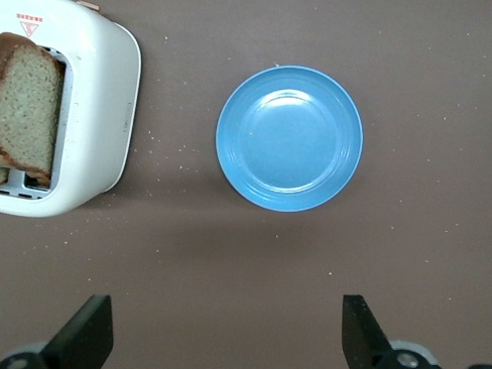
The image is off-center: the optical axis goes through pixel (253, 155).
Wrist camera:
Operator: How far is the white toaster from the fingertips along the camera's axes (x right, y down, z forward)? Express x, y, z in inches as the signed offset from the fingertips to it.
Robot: (-5.5, -6.4, 8.5)
